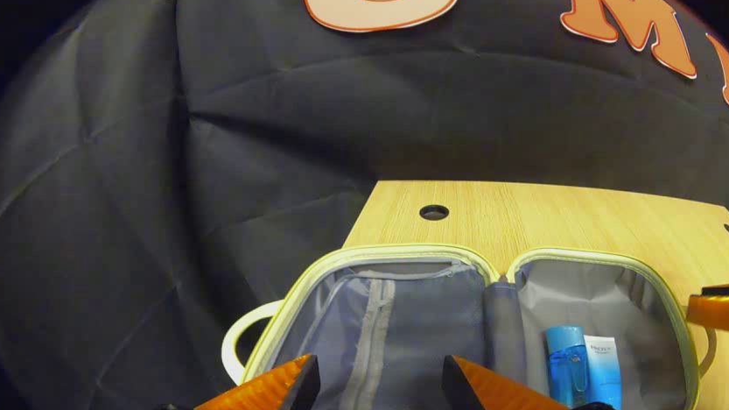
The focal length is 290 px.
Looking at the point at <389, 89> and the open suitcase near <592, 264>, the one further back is the point at <389, 89>.
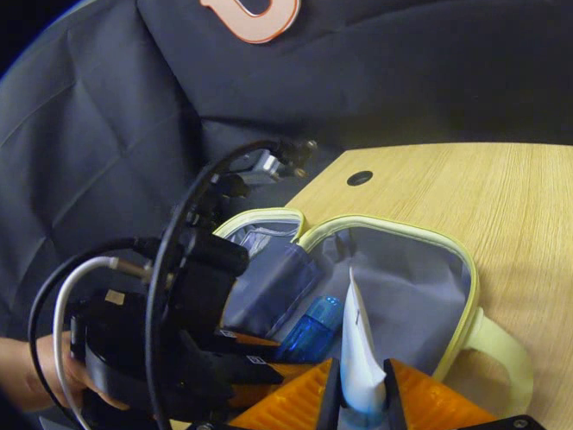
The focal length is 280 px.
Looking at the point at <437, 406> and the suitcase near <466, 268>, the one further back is the suitcase near <466, 268>.
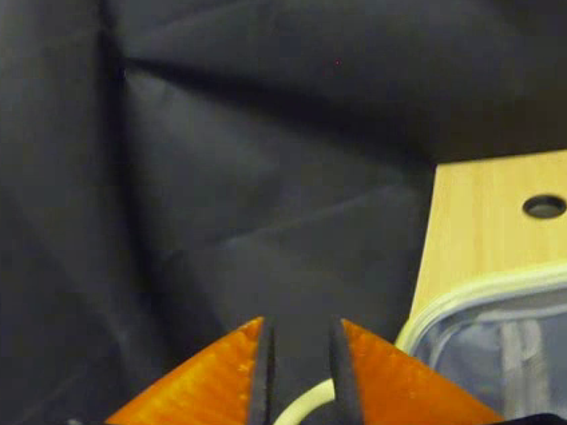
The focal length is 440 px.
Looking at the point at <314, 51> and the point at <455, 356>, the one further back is the point at <314, 51>.
